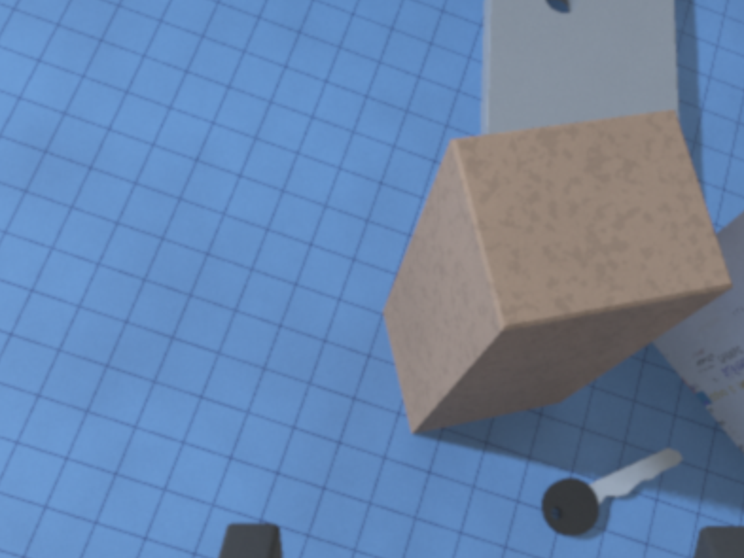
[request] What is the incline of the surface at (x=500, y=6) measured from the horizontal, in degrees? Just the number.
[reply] 2
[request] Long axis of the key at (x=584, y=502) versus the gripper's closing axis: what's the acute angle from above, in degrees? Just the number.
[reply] 34
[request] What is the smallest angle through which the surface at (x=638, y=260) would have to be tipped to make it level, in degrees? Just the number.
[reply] 0
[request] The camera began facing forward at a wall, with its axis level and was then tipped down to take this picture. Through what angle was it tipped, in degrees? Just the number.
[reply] 69
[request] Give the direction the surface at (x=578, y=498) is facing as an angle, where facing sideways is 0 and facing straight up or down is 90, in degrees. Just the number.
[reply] 90
